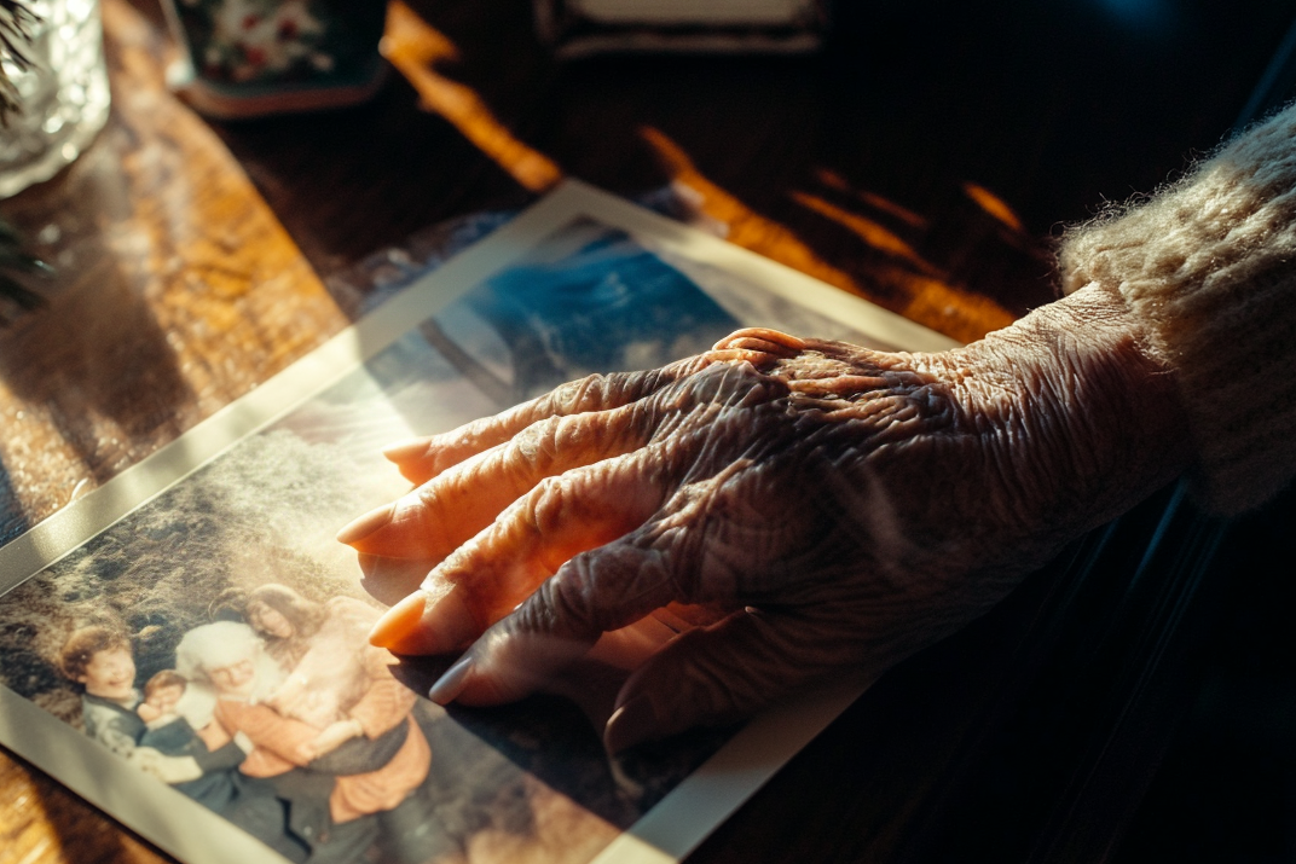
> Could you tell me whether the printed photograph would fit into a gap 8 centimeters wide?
no
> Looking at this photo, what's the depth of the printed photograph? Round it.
32 centimeters
